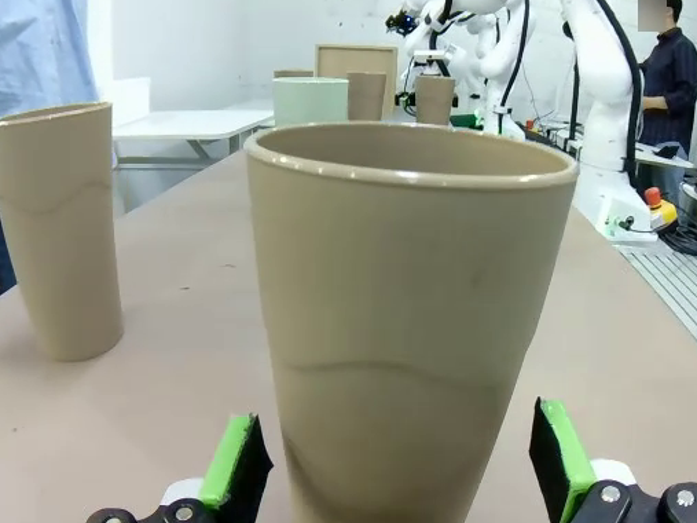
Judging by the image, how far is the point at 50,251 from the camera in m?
0.263

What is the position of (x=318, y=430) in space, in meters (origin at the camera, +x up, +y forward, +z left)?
(-0.047, 0.133, 0.008)

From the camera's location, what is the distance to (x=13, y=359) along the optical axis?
0.286 m

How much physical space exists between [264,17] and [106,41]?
1.805m

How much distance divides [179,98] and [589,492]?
8.953 ft

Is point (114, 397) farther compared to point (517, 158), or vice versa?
point (114, 397)

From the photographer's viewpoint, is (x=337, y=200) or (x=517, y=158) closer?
(x=337, y=200)

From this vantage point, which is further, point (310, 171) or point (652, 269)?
point (652, 269)

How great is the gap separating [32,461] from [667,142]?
2902 millimetres

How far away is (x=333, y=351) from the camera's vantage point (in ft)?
0.386

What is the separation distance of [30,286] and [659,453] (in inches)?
15.30

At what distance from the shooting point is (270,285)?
124mm

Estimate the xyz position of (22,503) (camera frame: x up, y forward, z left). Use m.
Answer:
(-0.113, 0.181, 0.155)

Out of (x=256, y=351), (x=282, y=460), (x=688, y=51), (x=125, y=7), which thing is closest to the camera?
(x=282, y=460)

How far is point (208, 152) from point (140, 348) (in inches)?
45.71

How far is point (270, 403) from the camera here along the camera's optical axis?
0.271m

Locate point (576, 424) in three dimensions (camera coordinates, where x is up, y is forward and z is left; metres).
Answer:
(-0.092, 0.254, -0.130)

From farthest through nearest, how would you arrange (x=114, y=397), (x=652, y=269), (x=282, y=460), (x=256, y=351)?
(x=652, y=269) > (x=256, y=351) > (x=114, y=397) > (x=282, y=460)

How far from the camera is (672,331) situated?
0.353 meters

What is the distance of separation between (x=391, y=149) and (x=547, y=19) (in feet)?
11.675

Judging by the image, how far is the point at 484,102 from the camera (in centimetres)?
227.3

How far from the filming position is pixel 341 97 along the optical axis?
53.8cm

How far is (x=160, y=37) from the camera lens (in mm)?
2159
